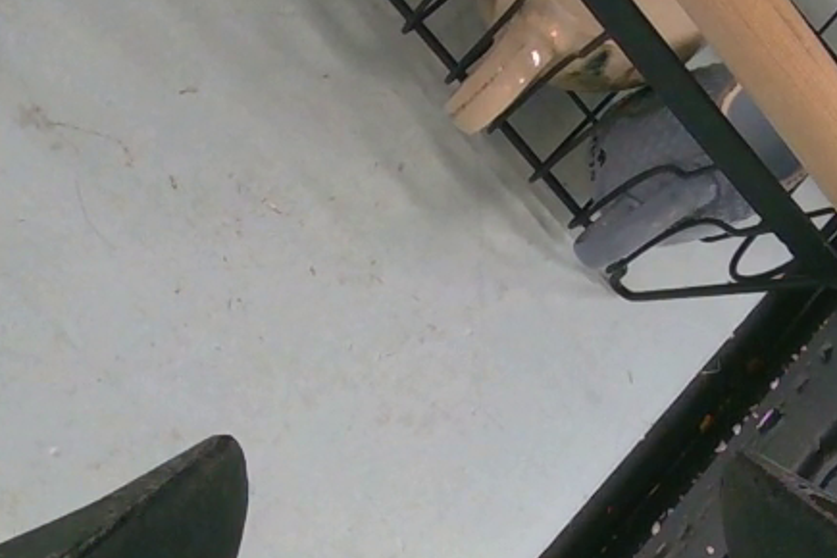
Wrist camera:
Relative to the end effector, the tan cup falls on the right.
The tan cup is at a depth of 29 centimetres.
